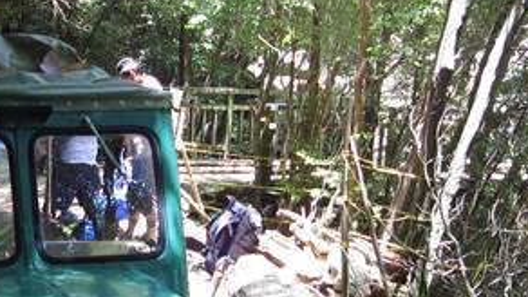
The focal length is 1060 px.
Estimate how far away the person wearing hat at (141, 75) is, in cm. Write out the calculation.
Endpoints: (116, 67), (162, 84)
Actual size ≈ 41.9 cm
Size in the image = √((162 - 116)² + (84 - 67)²) = 49 px
Distance from the camera = focal length · actual size / size in the image = 1060 · 41.9 / 49 = 906.4 cm
